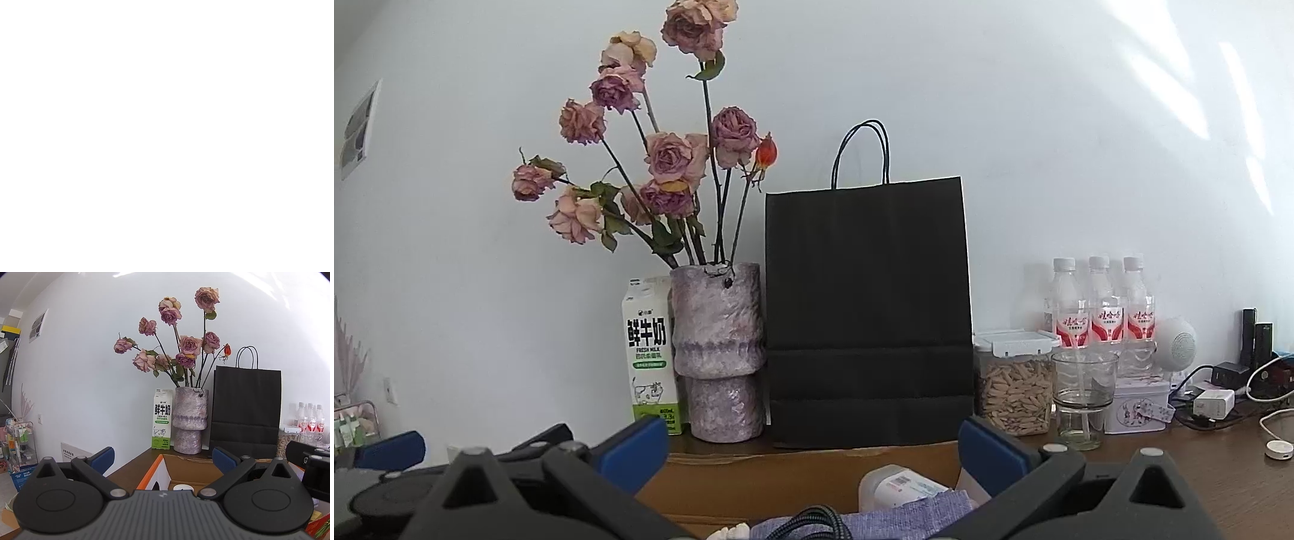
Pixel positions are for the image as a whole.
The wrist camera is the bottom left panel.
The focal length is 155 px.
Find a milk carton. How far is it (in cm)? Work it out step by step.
Location: (162, 419)
Endpoints: (160, 448), (164, 389)
Span in pixels = sqrt((164 - 160)^2 + (448 - 389)^2) = 59 px
Actual span ≈ 23.1 cm
Distance = focal length * actual span / span in pixels = 155 * 23.1 / 59 = 60.7 cm
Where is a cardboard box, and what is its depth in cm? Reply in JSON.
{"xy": [185, 467], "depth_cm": 32.2}
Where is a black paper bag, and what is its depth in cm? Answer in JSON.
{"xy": [245, 412], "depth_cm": 47.7}
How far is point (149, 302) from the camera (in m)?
0.68
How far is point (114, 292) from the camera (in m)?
0.74
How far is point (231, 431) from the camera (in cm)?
49.0
